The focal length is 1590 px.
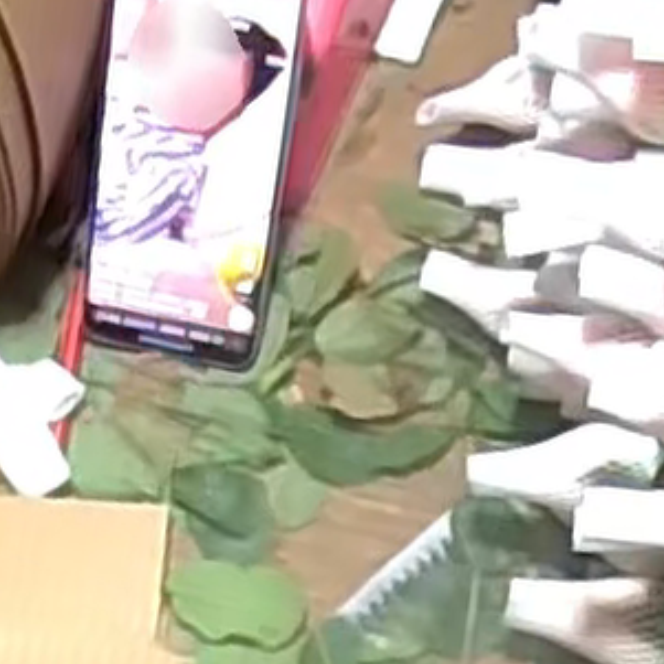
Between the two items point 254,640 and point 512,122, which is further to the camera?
point 512,122

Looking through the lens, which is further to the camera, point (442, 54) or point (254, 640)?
point (442, 54)

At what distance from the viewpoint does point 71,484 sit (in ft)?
2.06

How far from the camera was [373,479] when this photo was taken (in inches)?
25.01

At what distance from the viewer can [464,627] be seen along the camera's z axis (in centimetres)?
60.3

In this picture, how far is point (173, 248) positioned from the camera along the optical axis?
0.64 meters

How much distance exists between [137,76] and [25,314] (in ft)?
0.35

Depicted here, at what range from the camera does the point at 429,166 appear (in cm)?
66.4

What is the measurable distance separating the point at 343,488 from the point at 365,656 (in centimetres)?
7.0

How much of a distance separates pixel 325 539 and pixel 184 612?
0.06 meters

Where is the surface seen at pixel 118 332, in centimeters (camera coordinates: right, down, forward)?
(-8.8, 0.0, 65.1)

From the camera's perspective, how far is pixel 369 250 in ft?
2.24

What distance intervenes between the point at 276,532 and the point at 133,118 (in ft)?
0.56

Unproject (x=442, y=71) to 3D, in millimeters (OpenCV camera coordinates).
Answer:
(49, -115, 731)

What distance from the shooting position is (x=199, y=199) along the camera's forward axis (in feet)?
2.08

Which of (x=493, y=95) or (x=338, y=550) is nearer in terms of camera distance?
(x=338, y=550)

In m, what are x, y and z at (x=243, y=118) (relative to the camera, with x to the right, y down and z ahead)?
(-0.034, -0.081, 0.617)

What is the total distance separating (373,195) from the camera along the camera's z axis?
0.70m

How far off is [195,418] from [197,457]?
0.02 meters

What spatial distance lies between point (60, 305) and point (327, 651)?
0.18m

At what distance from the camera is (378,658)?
0.60 m
